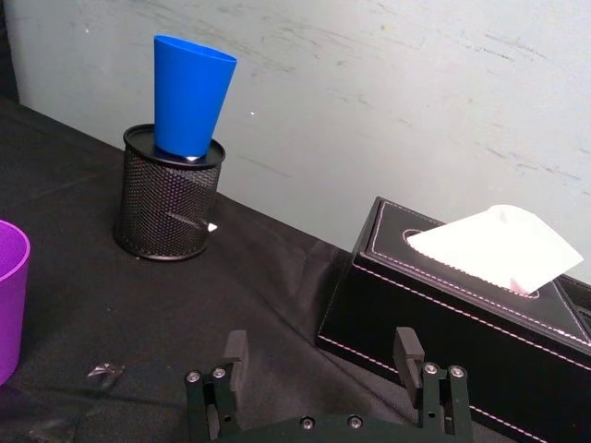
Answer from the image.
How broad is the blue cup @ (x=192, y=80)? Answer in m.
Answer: 0.051 metres
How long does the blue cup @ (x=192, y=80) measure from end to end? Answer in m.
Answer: 0.094 metres
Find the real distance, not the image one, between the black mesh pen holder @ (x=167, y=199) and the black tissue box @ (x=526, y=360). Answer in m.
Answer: 0.288 metres
